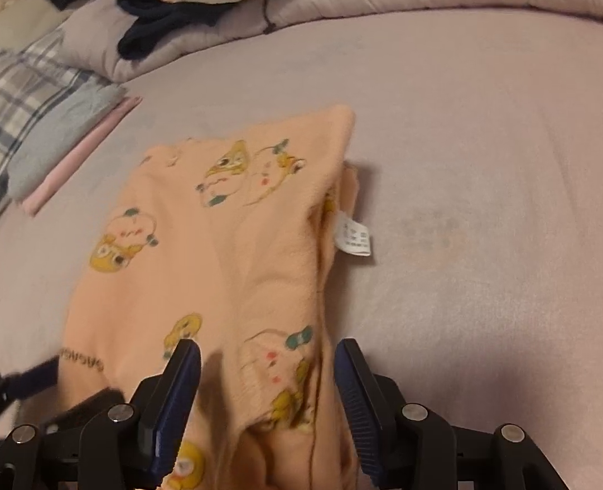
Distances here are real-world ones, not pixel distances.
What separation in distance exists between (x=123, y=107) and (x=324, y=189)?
0.470m

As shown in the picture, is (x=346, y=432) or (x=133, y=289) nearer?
(x=346, y=432)

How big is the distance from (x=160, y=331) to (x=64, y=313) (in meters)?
0.139

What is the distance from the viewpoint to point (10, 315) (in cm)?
27.2

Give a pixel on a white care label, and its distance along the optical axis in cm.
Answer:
[356, 236], 15.8 cm

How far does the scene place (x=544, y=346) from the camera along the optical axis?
109 millimetres

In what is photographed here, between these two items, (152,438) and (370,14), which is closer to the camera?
(152,438)

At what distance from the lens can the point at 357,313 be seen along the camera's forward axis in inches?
5.86

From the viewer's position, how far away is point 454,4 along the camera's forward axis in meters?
0.319

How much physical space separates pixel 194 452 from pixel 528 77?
33.1 cm

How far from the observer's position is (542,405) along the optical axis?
9.7 centimetres

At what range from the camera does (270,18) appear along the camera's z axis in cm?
44.9

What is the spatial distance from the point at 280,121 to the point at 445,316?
138 mm

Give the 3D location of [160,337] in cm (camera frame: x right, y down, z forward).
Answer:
(-7.4, 4.9, 16.7)

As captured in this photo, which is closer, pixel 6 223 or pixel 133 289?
pixel 133 289

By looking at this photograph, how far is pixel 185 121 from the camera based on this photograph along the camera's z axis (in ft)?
1.170

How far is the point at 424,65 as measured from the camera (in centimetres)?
26.2

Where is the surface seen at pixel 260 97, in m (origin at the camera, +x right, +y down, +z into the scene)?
(-0.038, -0.147, 0.322)
